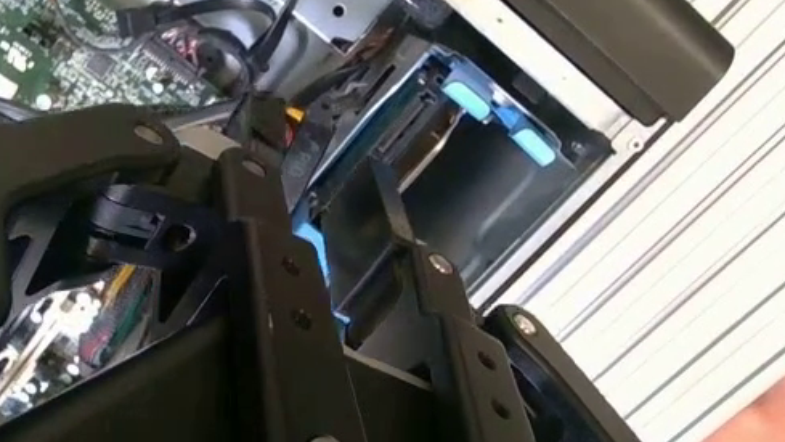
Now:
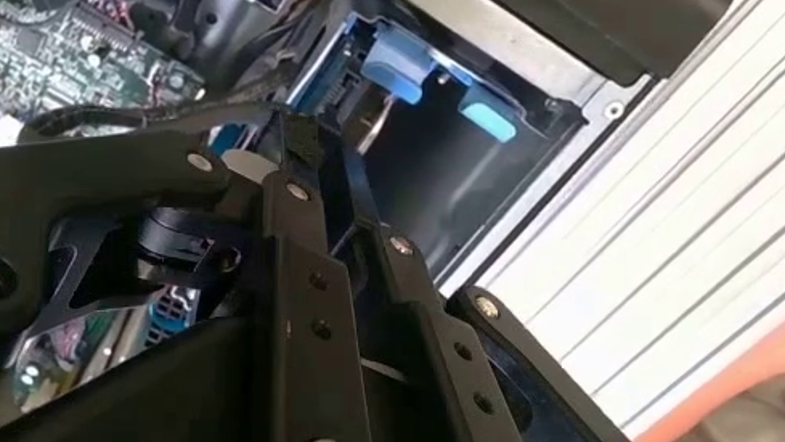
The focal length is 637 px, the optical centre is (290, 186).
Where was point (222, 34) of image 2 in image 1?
[270, 82]
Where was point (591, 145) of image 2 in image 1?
[616, 172]
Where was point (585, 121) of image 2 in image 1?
[612, 151]
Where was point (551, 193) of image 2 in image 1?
[579, 211]
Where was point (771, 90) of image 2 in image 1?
[734, 188]
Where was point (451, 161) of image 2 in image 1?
[479, 198]
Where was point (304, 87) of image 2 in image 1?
[383, 104]
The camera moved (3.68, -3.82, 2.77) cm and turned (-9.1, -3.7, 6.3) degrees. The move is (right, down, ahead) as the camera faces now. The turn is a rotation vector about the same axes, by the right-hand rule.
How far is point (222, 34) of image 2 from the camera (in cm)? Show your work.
Match in image 1: (270, 82)
Lens distortion: small
Corrected for the turn = (270, 82) rotated by (9.1, 3.7, -6.3) degrees = (294, -25)
Shift in x = 294 - 222 = 72 px
Pixels from centre = 294 - 290 = 4 px
Depth = (focal length · move right - pixels from centre · move ahead) / shift = (637 · 3.68 - 4 · 2.77) / 72 = (2344.16 - 11.08) / 72 = 2333.08 / 72 = 32.4 cm
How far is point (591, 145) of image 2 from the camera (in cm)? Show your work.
Match in image 1: (616, 172)
Lens distortion: small
Corrected for the turn = (616, 172) rotated by (9.1, 3.7, -6.3) degrees = (668, 27)
Shift in y = 27 - 145 = -118 px
Pixels from centre = 27 - 186 = -159 px
Depth = (focal length · move down - pixels from centre · move ahead) / shift = (637 · (-3.82) - (-159) · 2.77) / (-118) = (-2433.34 - (-440.43)) / (-118) = -1992.91 / (-118) = 16.9 cm
